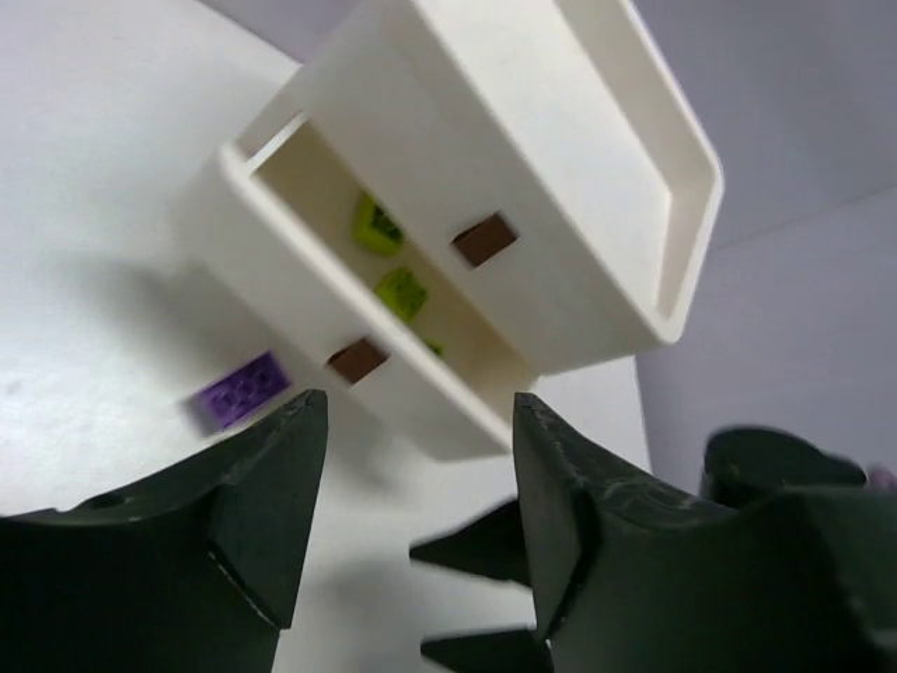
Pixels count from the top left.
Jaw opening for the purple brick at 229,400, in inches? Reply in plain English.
Best guess: 1.2 inches.
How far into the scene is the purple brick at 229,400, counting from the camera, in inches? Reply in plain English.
14.8 inches.
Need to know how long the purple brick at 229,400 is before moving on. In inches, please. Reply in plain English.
It's 2.5 inches long.
